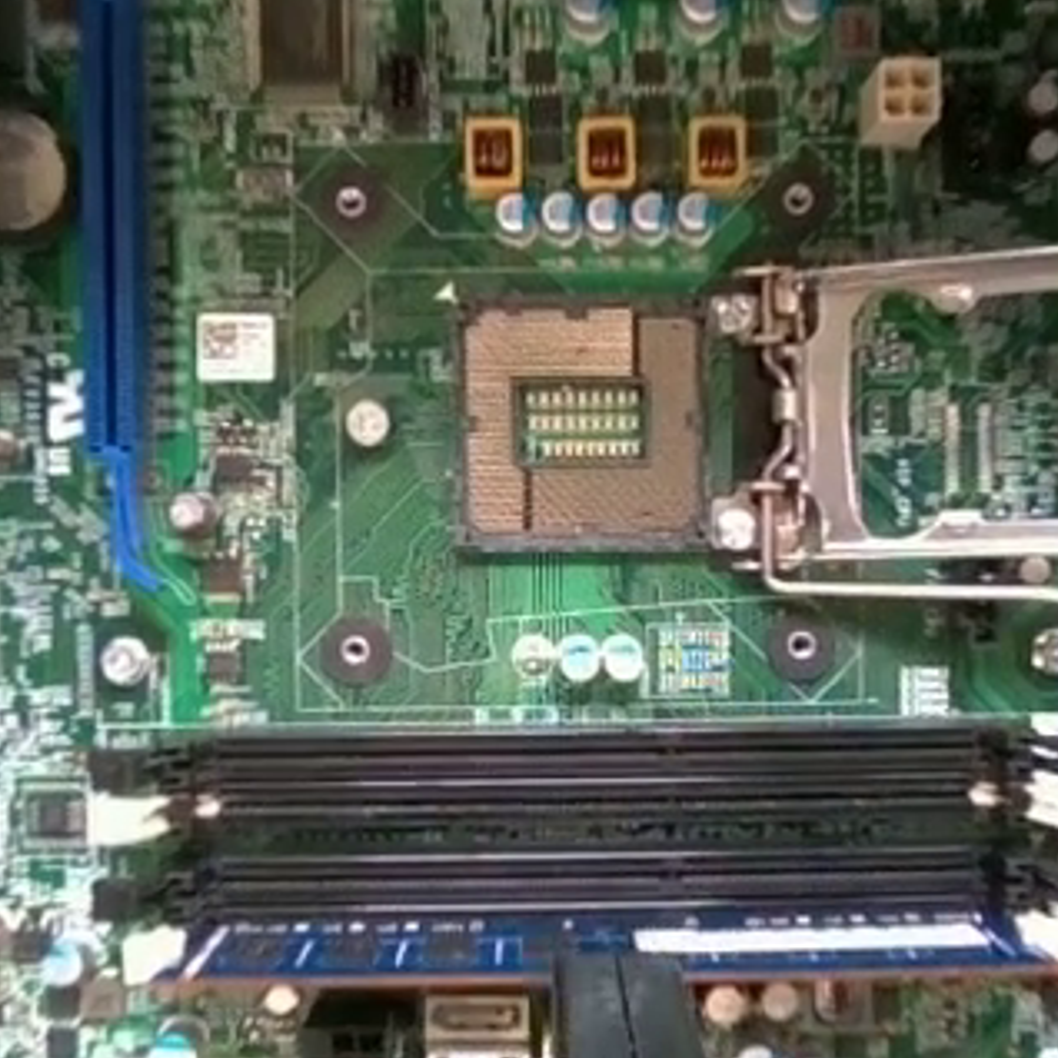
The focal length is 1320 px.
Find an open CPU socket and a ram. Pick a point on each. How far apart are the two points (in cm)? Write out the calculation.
Open CPU socket: pixel (583, 420), depth ~ 22.1 cm
Ram: pixel (390, 949), depth ~ 20.7 cm
Difference across the image ~ 9.1 cm
Depth difference = 22.1 - 20.7 = 1.4 cm
Distance = sqrt(difference across the image**2 + depth difference**2) = sqrt(9.1**2 + 1.4**2) = 9.2 cm
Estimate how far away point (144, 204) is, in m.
0.217
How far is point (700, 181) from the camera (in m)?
0.216
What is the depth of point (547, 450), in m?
0.221
